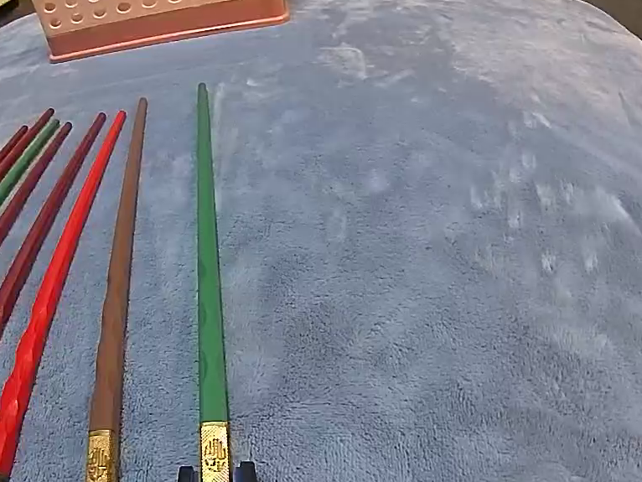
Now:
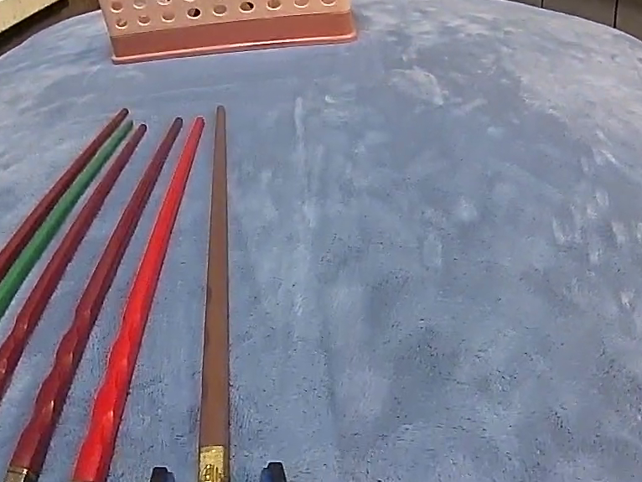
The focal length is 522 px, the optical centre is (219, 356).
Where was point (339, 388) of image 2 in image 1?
[227, 368]
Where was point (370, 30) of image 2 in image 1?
[305, 10]
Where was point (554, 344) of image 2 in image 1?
[460, 314]
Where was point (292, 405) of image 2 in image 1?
[181, 387]
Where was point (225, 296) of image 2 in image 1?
[125, 285]
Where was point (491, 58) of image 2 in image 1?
[426, 29]
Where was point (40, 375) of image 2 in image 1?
out of view
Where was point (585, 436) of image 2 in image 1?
[491, 408]
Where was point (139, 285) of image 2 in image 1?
[48, 280]
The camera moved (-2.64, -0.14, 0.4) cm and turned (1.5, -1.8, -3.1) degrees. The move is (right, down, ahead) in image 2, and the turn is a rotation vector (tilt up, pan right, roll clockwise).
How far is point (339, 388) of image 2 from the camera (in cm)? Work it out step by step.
In image 1: (227, 368)
Lens distortion: small
With the camera's turn undone = (227, 368) rotated by (-1.5, 1.8, 3.1) degrees = (242, 383)
Disparity in x = 242 - 339 = -97 px
Pixels from centre = 242 - 219 = 23 px
Depth = (focal length · move right - pixels from centre · move ahead) / disparity = (522 · (-2.64) - 23 · 0.4) / (-97) = (-1378.08 - 9.2) / (-97) = -1387.28 / (-97) = 14.3 cm
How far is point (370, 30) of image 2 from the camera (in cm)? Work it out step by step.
In image 1: (305, 10)
Lens distortion: too large to triangulate
Depth ≈ 32.5 cm
